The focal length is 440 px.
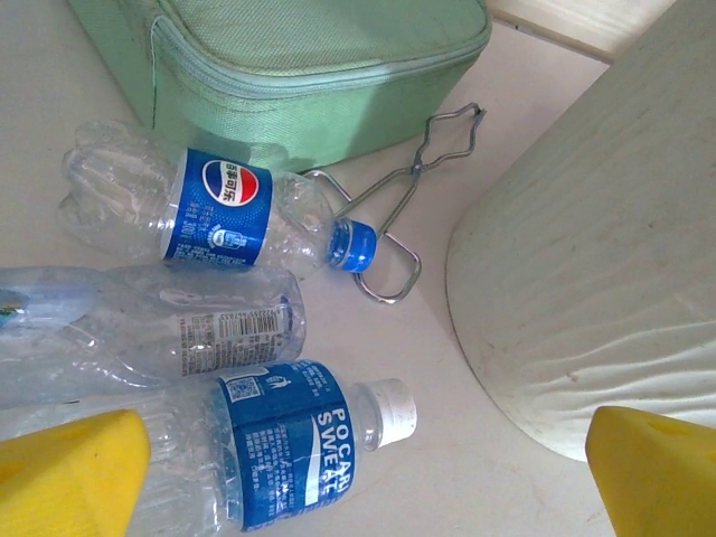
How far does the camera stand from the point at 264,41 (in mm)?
204

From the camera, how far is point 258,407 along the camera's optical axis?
16.7 cm

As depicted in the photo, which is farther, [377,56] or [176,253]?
[377,56]

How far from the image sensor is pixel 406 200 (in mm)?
317

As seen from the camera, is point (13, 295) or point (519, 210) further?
point (519, 210)

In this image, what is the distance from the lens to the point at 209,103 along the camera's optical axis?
0.662 feet

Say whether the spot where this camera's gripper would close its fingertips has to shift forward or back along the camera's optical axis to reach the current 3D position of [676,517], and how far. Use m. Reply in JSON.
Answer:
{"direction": "back", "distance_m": 0.024}

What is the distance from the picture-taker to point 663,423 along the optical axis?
82mm

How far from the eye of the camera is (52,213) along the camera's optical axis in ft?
0.729

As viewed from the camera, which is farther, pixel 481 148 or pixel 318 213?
pixel 481 148

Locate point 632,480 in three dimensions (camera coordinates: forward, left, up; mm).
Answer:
(80, -50, -39)

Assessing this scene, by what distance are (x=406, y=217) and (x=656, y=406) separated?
0.185 metres

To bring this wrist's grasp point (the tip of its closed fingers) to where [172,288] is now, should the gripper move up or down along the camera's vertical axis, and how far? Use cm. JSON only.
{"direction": "up", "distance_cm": 2.6}

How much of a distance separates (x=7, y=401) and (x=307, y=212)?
0.474 feet

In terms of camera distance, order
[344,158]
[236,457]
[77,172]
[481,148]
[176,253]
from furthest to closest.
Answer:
[481,148] → [344,158] → [176,253] → [77,172] → [236,457]

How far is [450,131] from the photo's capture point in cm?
37.1

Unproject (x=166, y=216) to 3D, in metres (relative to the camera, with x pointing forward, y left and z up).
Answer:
(0.193, 0.085, 0.023)

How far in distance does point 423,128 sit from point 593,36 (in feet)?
1.285

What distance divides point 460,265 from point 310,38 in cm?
16.5

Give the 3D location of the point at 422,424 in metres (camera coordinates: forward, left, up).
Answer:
(0.258, -0.038, -0.092)

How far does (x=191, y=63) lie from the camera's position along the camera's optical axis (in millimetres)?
189

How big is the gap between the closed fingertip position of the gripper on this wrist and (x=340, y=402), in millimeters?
90

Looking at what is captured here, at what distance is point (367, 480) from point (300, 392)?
89 mm

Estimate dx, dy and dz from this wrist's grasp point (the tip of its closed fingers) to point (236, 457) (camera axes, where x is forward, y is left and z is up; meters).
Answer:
(0.064, 0.045, -0.033)

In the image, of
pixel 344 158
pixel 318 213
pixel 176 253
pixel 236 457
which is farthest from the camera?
pixel 344 158

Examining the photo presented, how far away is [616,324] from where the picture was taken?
0.610ft

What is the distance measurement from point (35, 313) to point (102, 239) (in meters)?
0.044
